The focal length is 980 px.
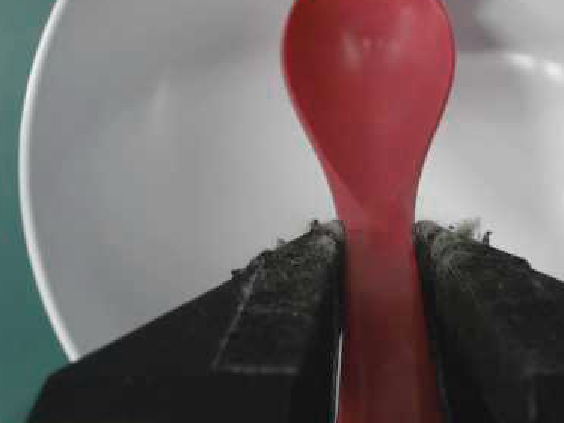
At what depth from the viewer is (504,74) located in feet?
0.803

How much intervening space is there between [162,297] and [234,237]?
0.089 ft

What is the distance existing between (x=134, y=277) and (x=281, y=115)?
0.057 m

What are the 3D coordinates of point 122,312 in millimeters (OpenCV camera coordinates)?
(-36, 23, 224)

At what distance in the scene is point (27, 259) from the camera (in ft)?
0.933

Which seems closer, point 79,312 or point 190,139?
point 79,312

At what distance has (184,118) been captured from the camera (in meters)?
0.242

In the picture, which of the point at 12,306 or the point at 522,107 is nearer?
the point at 522,107

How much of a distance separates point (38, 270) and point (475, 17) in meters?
0.121

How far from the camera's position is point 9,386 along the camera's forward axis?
0.286 metres

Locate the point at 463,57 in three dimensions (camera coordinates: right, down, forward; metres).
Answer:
(0.046, -0.039, 0.246)

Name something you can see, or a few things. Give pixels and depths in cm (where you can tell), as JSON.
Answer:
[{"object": "glossy pink-red spoon", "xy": [370, 91]}, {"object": "white bowl", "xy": [160, 136], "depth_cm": 23.8}]

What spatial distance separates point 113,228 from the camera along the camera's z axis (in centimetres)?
22.8

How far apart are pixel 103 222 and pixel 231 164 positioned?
39mm

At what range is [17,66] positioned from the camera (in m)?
0.284

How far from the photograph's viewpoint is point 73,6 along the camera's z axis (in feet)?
0.688

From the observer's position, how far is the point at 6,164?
285 millimetres
